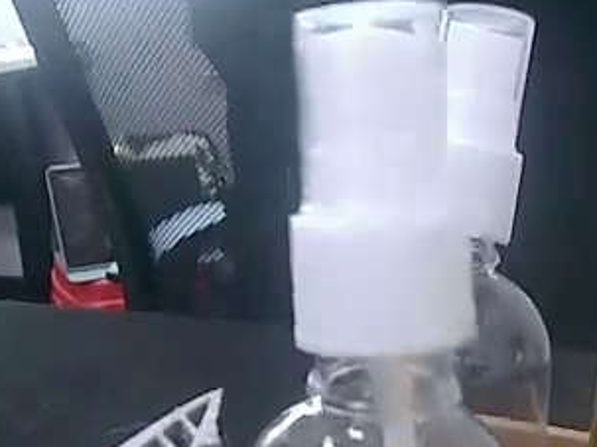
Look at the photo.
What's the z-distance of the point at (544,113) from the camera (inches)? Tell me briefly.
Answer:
Looking through the camera, the point at (544,113) is about 19.8 inches away.
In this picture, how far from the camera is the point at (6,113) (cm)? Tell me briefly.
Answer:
Relative to the camera, the point at (6,113) sits at a depth of 198.8 centimetres.
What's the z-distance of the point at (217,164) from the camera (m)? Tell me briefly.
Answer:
The z-distance from the camera to the point at (217,164) is 0.630 metres.
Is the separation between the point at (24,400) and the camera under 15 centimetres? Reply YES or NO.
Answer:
NO
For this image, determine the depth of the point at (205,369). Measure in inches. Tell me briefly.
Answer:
Measured from the camera, the point at (205,369) is 15.2 inches away.
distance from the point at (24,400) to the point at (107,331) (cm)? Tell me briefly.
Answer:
Taking depth into account, the point at (24,400) and the point at (107,331) are 7.1 centimetres apart.
